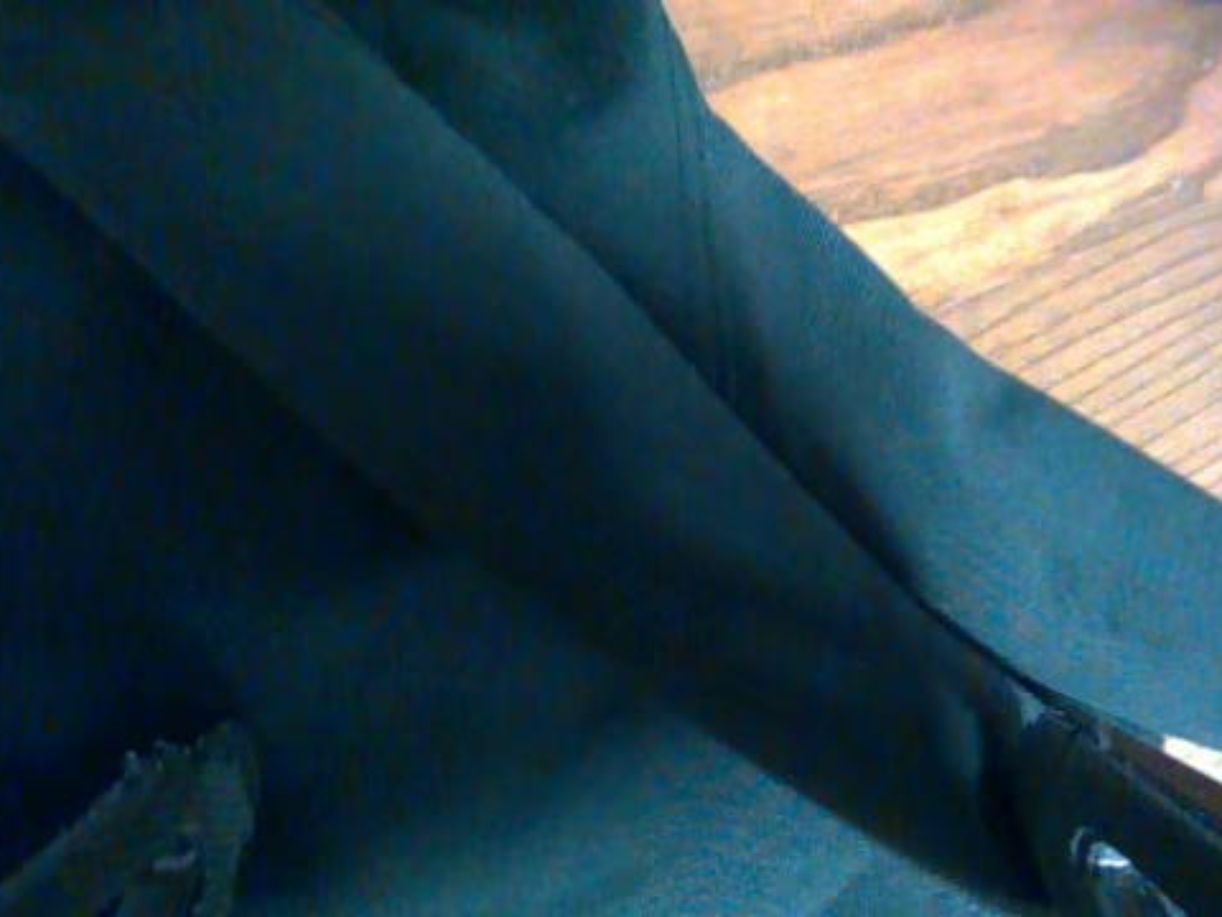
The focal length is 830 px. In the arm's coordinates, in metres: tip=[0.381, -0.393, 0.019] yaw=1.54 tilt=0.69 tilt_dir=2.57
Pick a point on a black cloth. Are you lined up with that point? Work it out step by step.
Black cloth: pixel (375, 383)
Going straight down, the gripper lands at: (583, 724)
Error right in the picture ~ -0.029 m
Error up in the picture ~ 0.044 m
Picture right, in the arm's axes = (cos(yaw), sin(yaw)) = (cos(1.54), sin(1.54)) = (0.031, 1.000)
Picture up, in the arm's axes = (-sin(yaw), cos(yaw)) = (-1.000, 0.031)
Move = error right * picture right + error up * picture up = -0.029 * (0.031, 1.000) + 0.044 * (-1.000, 0.031) = (-0.045, -0.028) m
Goal = tip + move = (0.381, -0.393) + (-0.045, -0.028) = (0.336, -0.421) m
Length of the move = sqrt((-0.045)**2 + (-0.028)**2) = 0.053 m
Lined up (within 0.02 m)? 0.053 >= 0.02, so no
